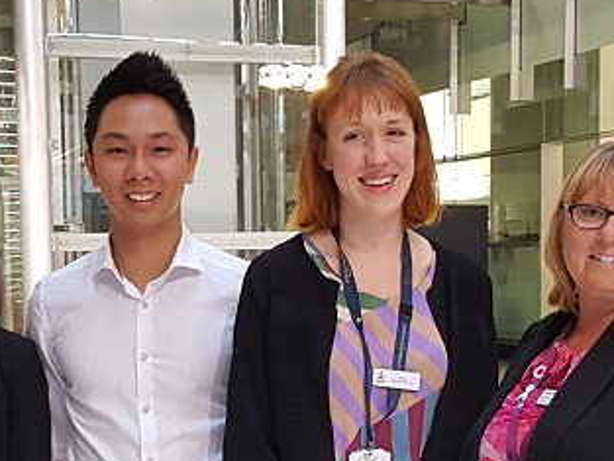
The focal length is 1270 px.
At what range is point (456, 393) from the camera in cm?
213

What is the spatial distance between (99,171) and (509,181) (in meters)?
15.1

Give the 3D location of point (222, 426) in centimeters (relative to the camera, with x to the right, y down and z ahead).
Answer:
(-16, 36, 232)

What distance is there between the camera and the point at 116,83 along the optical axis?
7.68 ft

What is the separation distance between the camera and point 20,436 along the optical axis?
85.8 inches

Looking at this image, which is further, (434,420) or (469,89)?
(469,89)

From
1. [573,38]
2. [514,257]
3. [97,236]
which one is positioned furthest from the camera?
[514,257]

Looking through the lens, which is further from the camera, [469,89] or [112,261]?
[469,89]

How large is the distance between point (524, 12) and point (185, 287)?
517 inches

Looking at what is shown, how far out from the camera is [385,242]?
2.24 m

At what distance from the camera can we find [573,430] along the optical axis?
74.7 inches

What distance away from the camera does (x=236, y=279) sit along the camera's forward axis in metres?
2.42

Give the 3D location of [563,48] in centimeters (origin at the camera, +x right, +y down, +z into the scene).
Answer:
(285, -201, 1425)

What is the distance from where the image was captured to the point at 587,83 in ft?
49.5

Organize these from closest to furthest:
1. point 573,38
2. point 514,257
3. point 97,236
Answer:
point 97,236, point 573,38, point 514,257

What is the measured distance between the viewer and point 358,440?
2.12m

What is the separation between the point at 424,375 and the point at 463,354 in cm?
8

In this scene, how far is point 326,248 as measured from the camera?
2.25 metres

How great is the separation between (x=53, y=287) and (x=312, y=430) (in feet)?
2.08

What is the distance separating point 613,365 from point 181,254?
0.85m

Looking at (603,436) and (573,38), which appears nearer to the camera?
(603,436)

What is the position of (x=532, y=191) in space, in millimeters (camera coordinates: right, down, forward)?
(2940, -502, 16600)

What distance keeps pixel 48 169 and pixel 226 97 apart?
1.00m
